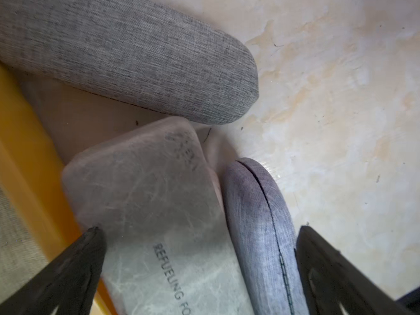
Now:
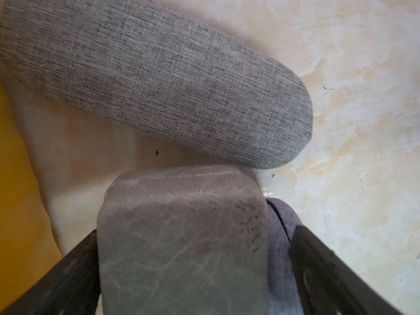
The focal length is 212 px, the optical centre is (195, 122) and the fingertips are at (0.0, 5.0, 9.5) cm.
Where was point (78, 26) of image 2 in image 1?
[50, 7]
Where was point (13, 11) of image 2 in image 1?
out of view
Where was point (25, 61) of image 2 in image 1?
[5, 39]
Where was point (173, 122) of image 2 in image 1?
[137, 85]
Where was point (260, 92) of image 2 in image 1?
[210, 57]
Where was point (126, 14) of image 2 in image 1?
out of view
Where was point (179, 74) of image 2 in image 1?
[140, 44]
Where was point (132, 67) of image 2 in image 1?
[99, 39]
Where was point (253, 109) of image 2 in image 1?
[205, 71]
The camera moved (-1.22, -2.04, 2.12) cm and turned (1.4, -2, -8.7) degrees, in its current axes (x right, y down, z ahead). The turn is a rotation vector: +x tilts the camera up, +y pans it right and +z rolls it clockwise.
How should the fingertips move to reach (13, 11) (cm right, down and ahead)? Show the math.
Match in image 1: out of view, so can't triangulate
Estimated depth ≈ 8.7 cm
Right of the camera ≈ -7.5 cm
Down from the camera ≈ -4.3 cm
Offset = (right, down, depth) − fingertips = (-7.5, -4.3, 8.7) − (0.0, 5.0, 9.5) = (-7.5, -9.3, -0.8) cm
Would closing now pinch that exact spot? no
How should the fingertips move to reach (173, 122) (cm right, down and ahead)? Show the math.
Match in image 1: (137, 85)
Lens distortion: small
Without the rotation = (137, 85) rotated by (-1.4, 2, 8.7) degrees = (151, 83)
Disparity in y = 83 − 122 = -39 px
Pixels from centre = 83 − 122 = -39 px
Depth = (focal length × move down − pixels from centre × move ahead) ÷ disparity = (212 × (-2.04) − (-39) × 2.12) ÷ (-39) = (-432.48 − (-82.68)) ÷ (-39) = -349.8 ÷ (-39) = 9.0 cm
Right of the camera = (x − centre x) × depth ÷ focal length = (173 − 195) × 9.0 ÷ 212 = -0.9 cm
Down from the camera = (y − centre y) × depth ÷ focal length = (122 − 122) × 9.0 ÷ 212 = 0.0 cm
Offset = (right, down, depth) − fingertips = (-0.9, 0.0, 9.0) − (0.0, 5.0, 9.5) = (-0.9, -5.0, -0.5) cm
Would closing now pinch that exact spot? no
